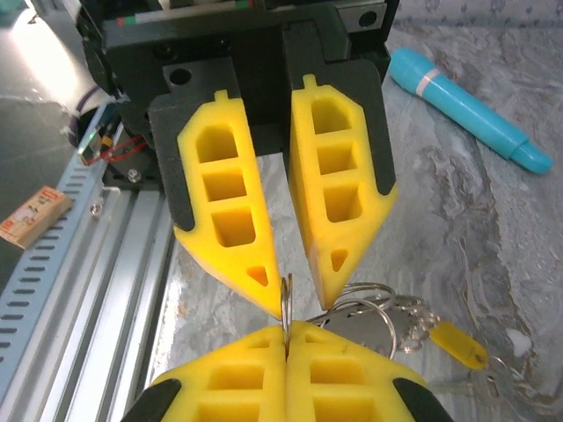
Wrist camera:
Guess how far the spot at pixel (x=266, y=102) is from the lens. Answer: The camera is separated from the spot at pixel (x=266, y=102) by 12.8 cm.
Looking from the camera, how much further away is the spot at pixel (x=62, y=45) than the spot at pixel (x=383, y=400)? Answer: Relative to the camera, the spot at pixel (x=62, y=45) is deeper than the spot at pixel (x=383, y=400) by 46.5 cm.
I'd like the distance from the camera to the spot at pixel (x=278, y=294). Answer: The spot at pixel (x=278, y=294) sits 9.3 cm from the camera.
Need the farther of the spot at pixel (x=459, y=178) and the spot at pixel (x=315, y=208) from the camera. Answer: From the camera's viewpoint, the farther of the spot at pixel (x=459, y=178) and the spot at pixel (x=315, y=208) is the spot at pixel (x=459, y=178).
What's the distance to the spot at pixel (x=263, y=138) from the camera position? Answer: The spot at pixel (x=263, y=138) sits 14.5 cm from the camera.
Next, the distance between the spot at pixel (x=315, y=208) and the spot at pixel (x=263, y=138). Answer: The distance of the spot at pixel (x=315, y=208) from the spot at pixel (x=263, y=138) is about 6.1 cm.
